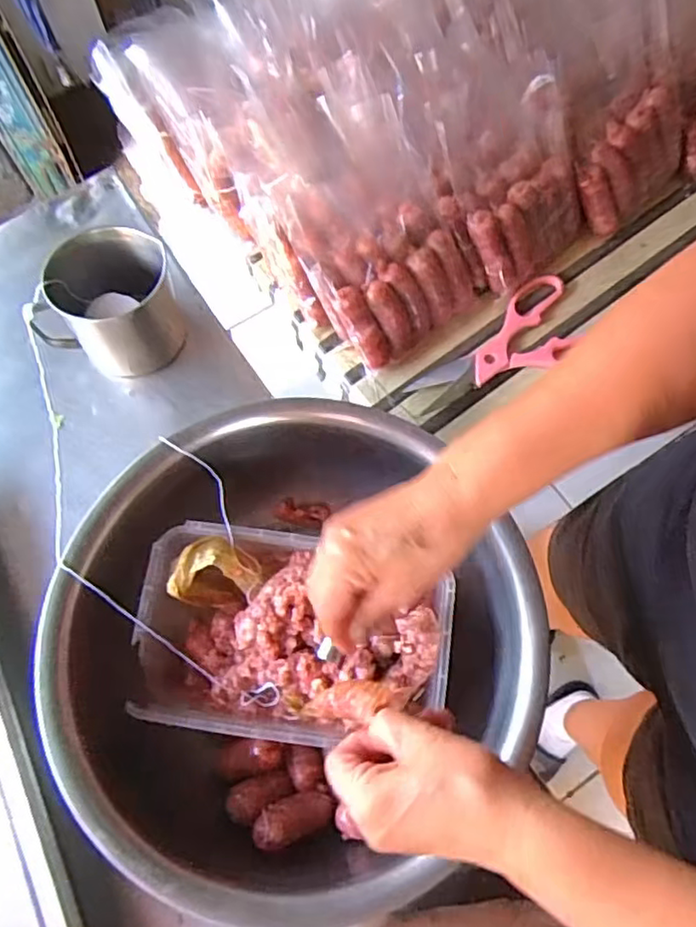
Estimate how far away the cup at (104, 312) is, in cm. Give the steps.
Edges: (24, 314), (182, 315)
Real size ≈ 17.0 cm
Size in pixels = √((182 − 24)² + (315 − 314)²) = 158 px
Focal length ≈ 630 px
Distance = focal length × real size / size in pixels = 630 × 17.0 / 158 = 67.8 cm
